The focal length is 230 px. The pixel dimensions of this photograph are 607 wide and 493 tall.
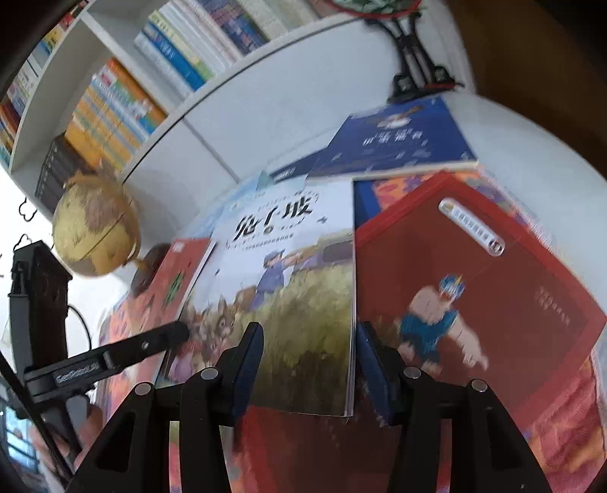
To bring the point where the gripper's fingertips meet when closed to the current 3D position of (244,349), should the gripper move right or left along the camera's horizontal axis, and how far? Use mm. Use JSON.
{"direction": "left", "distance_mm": 28}

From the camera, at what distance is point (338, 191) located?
203mm

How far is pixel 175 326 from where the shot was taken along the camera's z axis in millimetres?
159

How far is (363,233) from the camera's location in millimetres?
162

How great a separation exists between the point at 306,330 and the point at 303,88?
36.6 centimetres

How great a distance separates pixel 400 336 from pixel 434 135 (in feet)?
0.703

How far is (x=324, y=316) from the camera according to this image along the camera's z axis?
13.6 centimetres

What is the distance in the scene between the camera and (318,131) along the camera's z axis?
36.0 cm

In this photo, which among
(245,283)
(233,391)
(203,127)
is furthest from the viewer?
(203,127)

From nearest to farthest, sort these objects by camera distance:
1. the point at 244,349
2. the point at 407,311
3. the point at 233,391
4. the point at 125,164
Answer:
the point at 233,391
the point at 244,349
the point at 407,311
the point at 125,164

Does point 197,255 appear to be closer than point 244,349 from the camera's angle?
No

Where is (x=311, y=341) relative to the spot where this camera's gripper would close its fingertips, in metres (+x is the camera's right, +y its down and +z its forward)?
(0.002, 0.005, 0.002)

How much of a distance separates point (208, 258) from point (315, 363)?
0.170 metres

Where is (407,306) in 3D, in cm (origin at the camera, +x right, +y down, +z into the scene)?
(5.7, 2.1, 12.2)

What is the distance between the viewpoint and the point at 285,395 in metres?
0.121

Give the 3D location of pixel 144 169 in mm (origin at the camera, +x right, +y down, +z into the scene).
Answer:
(-317, -196, 348)

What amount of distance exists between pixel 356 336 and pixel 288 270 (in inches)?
2.84

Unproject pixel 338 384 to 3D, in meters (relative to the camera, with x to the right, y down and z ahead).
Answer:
(0.017, 0.060, 0.111)

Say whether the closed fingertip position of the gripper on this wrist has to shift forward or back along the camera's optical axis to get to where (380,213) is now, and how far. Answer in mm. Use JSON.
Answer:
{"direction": "forward", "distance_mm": 34}

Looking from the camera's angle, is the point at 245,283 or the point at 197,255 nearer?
the point at 245,283

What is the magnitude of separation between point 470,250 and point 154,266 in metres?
0.470

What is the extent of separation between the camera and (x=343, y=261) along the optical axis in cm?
15.3

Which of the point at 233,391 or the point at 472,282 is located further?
the point at 472,282

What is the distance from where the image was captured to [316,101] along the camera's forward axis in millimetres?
317

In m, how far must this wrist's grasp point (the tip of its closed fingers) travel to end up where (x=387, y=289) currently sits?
0.053

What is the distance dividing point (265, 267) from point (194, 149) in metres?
0.322

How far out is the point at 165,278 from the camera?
28.4 cm
